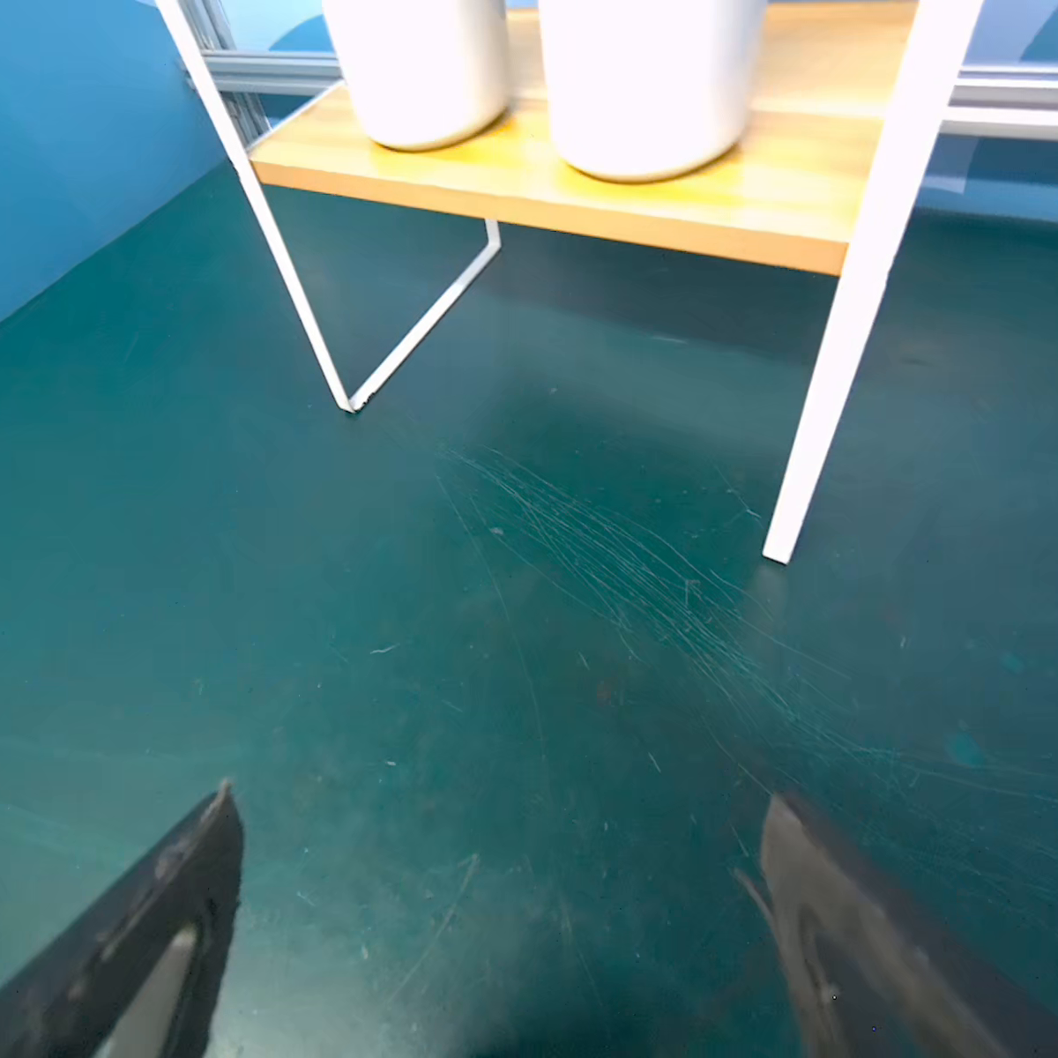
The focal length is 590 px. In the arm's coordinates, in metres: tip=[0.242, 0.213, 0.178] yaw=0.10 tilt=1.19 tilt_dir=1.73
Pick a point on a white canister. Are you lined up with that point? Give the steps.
White canister: pixel (423, 53)
Spot straight below the gripper: (563, 965)
Offset right in the image ≈ -0.024 m
Offset up in the image ≈ 0.264 m
Image right, in the arm's axes = (cos(yaw), sin(yaw)) = (cos(0.10), sin(0.10)) = (0.995, 0.100)
Image up, in the arm's axes = (-sin(yaw), cos(yaw)) = (-0.100, 0.995)
Move = offset right × image right + offset up × image up = -0.024 × (0.995, 0.100) + 0.264 × (-0.100, 0.995) = (-0.050, 0.260) m
Goal = tip + move = (0.242, 0.213) + (-0.050, 0.260) = (0.192, 0.473) m
Distance to move = √((-0.050)² + 0.260²) = 0.265 m
Lined up (within 0.02 m)? 0.265 ≥ 0.02, so no
